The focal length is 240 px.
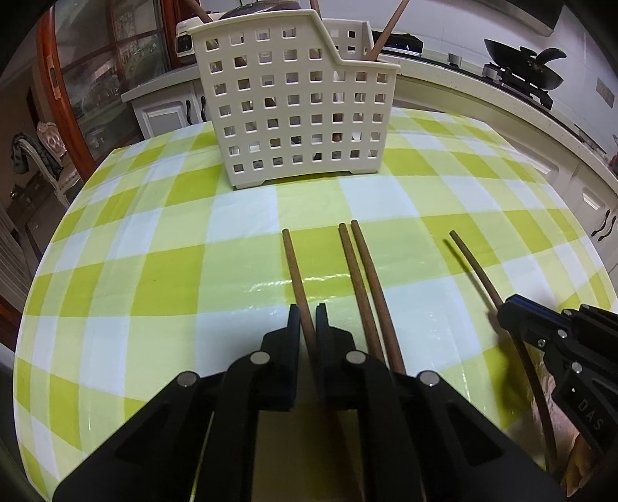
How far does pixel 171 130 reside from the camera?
683 millimetres

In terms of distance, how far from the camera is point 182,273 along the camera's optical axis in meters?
0.152

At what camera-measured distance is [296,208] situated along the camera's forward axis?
18.6 cm

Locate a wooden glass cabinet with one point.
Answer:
(88, 77)

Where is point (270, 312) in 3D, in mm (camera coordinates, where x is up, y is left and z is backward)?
(-34, 22, -134)

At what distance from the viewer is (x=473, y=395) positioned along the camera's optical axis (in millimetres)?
94

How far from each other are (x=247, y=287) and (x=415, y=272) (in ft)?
0.358

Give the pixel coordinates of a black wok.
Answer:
(525,66)

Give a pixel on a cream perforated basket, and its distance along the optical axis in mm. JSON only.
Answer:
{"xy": [293, 116], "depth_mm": 157}

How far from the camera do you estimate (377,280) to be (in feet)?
0.462

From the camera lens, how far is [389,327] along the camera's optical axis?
0.400 ft

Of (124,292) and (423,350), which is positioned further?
(124,292)

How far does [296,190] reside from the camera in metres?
0.200

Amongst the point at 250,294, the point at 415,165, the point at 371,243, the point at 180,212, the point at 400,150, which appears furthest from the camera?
the point at 400,150

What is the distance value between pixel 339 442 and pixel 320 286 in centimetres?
9.1

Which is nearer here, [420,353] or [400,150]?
[420,353]

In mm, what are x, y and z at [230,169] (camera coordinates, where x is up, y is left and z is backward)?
(71, 66, -185)

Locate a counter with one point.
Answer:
(486, 89)

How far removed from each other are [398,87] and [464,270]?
44.9cm

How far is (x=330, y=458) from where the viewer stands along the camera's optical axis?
8.3 cm
